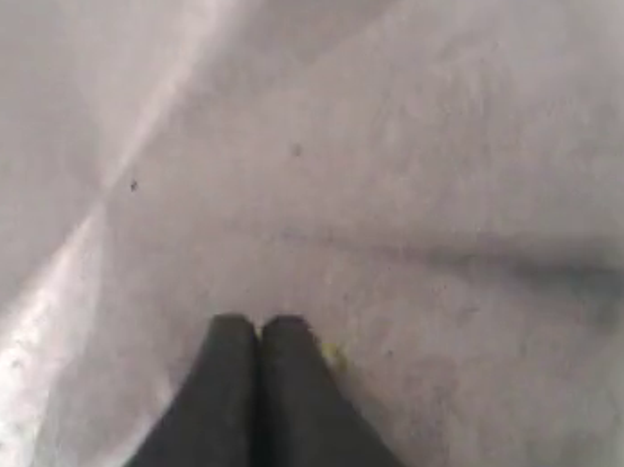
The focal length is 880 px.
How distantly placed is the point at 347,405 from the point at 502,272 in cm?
8.7

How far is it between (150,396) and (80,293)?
0.024 m

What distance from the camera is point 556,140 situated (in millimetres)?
181

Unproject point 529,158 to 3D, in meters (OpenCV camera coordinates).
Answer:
(0.043, -0.015, 0.180)

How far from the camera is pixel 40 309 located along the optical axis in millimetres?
171

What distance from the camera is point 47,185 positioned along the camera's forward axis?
6.94 inches

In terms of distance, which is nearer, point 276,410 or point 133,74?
point 276,410

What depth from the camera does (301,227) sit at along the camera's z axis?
17.6 cm

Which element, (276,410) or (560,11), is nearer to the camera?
(276,410)

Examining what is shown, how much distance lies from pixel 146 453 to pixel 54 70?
117 mm

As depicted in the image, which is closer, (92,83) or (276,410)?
(276,410)

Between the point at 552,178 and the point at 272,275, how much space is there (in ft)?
0.193

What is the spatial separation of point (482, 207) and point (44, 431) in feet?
0.308

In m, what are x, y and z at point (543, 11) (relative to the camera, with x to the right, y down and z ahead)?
(0.049, -0.047, 0.187)

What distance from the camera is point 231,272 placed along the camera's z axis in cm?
17.4

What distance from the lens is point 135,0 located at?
0.184 m

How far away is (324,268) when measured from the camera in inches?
6.87

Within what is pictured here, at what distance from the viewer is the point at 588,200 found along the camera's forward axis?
179 mm

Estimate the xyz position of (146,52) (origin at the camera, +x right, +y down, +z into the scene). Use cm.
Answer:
(-3.5, -3.8, 18.2)

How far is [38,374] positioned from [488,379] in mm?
84

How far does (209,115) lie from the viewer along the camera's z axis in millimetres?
180
